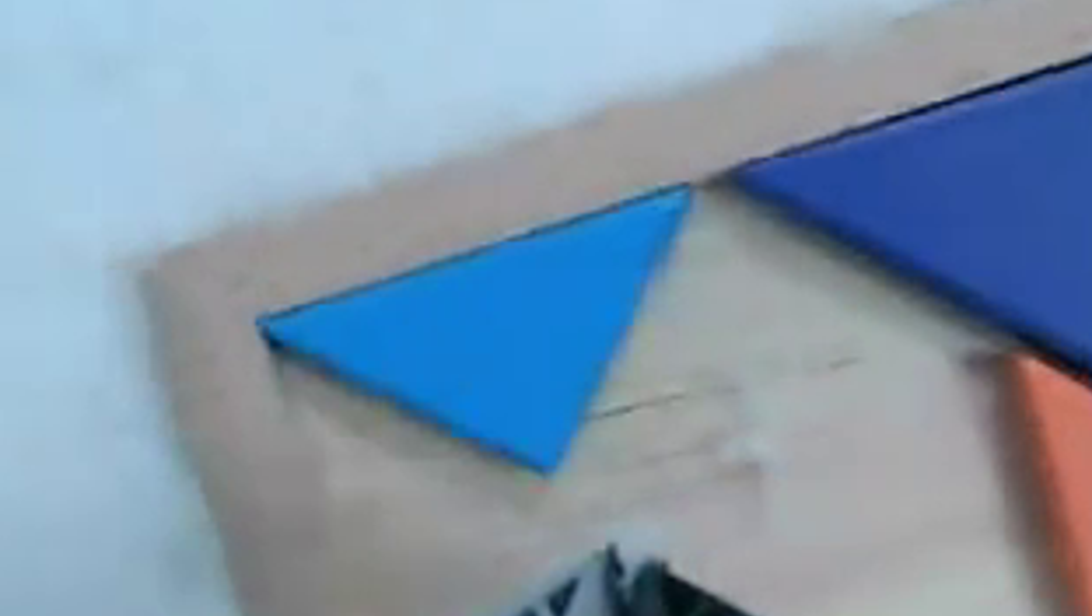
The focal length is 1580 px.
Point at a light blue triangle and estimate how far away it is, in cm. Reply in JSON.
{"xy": [495, 327], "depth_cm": 16.6}
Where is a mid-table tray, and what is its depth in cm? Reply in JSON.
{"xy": [824, 505], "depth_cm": 17.3}
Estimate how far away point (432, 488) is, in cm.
17.3
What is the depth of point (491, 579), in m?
0.17
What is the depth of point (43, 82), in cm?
17.3
